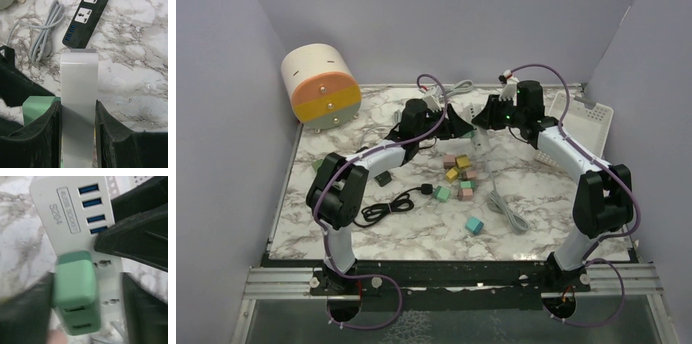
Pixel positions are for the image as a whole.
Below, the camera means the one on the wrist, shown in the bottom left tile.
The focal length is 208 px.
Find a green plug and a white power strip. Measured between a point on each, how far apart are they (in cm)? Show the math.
Green plug: pixel (74, 282), depth ≈ 12.9 cm
White power strip: pixel (62, 195), depth ≈ 13.2 cm
Difference in the image plane ≈ 5.5 cm
Depth difference = 13.2 − 12.9 = 0.3 cm
Total distance = √(difference in the image plane² + depth difference²) = √(5.5² + 0.3²) = 5.5 cm
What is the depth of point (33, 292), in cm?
10.3
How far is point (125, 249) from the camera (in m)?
0.15
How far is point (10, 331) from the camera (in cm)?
6.7
